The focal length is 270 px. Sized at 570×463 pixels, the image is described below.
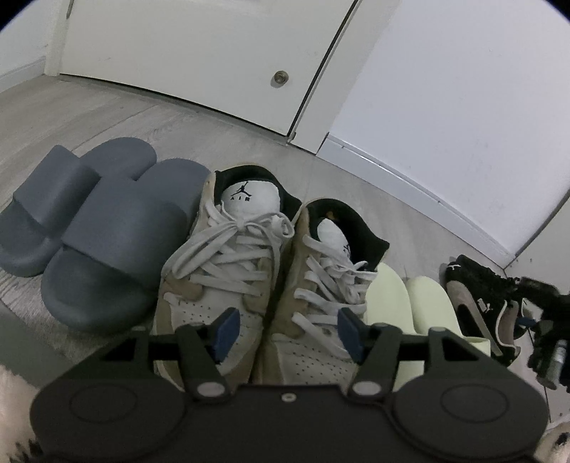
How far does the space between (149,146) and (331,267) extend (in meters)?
0.321

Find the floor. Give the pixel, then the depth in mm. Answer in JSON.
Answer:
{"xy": [89, 114], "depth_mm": 393}

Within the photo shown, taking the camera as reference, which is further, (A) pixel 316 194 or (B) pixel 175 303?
(A) pixel 316 194

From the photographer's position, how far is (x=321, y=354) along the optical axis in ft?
0.634

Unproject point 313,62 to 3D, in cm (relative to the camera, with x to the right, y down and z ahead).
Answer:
(4.7, -39.3, 46.1)

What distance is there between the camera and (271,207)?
0.251 meters

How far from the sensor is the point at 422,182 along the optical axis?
0.603 meters

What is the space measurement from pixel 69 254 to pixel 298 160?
471 mm

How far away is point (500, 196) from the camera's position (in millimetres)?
567

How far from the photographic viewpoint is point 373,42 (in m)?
0.406

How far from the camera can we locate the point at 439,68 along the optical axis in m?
0.416

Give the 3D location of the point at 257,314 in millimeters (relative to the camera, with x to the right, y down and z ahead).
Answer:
(-27, 51, 207)

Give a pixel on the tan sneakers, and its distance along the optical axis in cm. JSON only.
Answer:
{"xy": [256, 271], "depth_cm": 21.7}

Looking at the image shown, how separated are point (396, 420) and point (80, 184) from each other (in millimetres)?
316

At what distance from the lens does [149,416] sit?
0.045 metres

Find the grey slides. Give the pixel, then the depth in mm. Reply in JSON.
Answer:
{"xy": [96, 235], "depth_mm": 184}

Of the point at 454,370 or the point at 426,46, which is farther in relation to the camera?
the point at 426,46

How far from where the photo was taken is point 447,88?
0.440 m

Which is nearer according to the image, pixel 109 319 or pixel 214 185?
pixel 109 319

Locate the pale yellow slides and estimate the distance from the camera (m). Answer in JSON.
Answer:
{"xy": [409, 306], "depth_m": 0.333}

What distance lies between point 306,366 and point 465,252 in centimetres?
63.2
